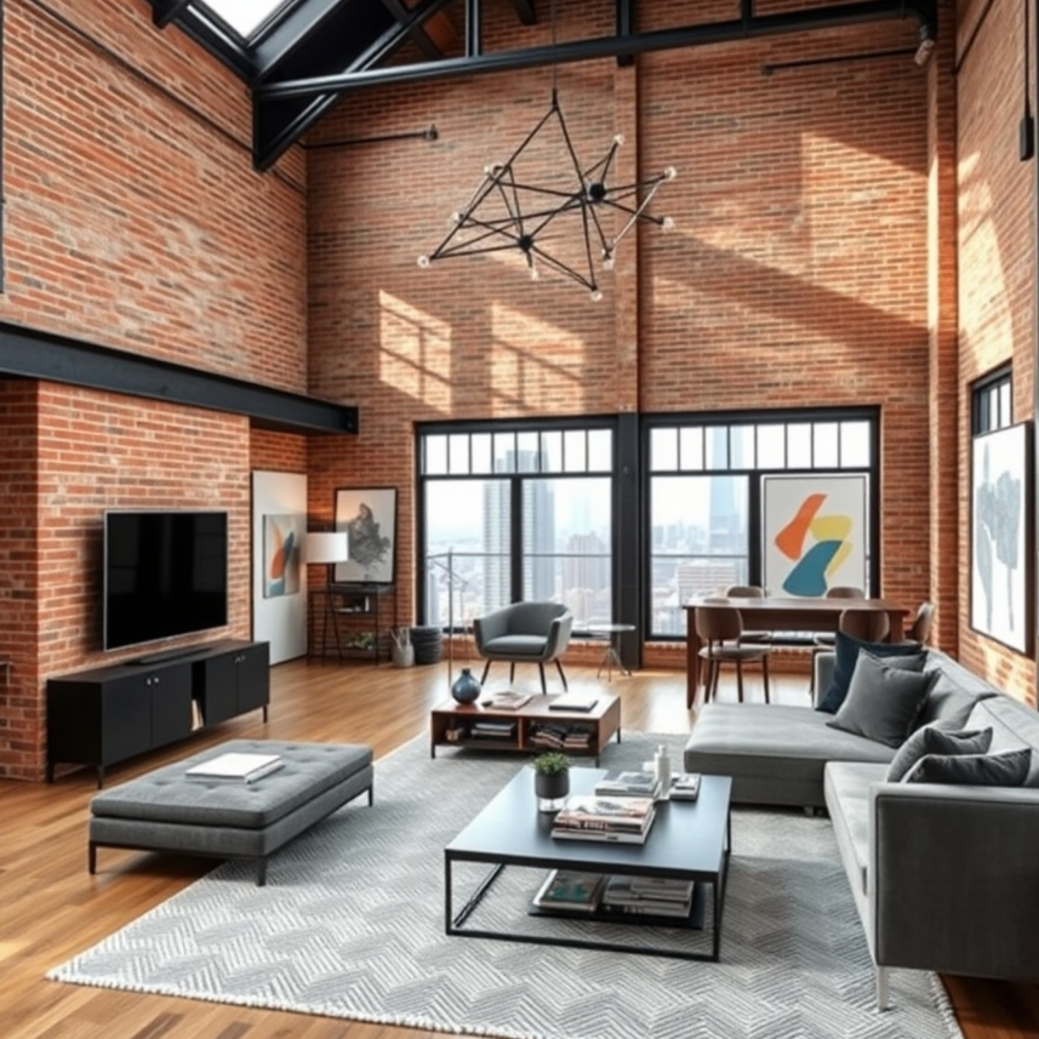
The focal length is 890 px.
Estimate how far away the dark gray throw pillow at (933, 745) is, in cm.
330.1
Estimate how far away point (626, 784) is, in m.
3.820
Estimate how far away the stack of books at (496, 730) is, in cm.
575.4
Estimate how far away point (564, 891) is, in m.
3.500
